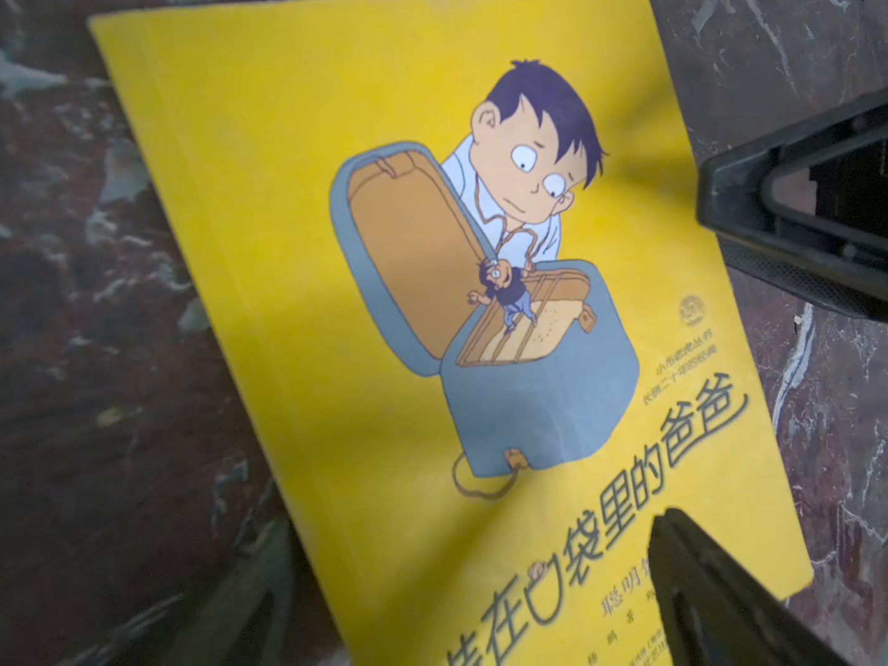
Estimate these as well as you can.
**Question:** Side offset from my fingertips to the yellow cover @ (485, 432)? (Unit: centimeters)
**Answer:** right by 0.3 centimetres

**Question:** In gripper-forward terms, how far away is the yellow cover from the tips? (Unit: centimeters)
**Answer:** 2.5 centimetres

